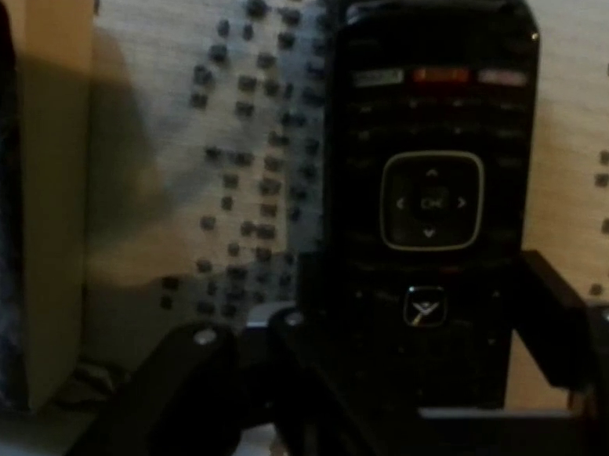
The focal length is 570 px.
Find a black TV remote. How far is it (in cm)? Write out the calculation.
Pixel: (436, 44)
Edges: (325, 185), (524, 200)
Span in the image = √((524 - 325)² + (200 - 185)²) = 200 px
Real span ≈ 5.2 cm
Depth = focal length · real span / span in the image = 570 · 5.2 / 200 = 14.8 cm
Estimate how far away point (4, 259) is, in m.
0.132
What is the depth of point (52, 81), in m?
0.132
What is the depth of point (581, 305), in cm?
13.0
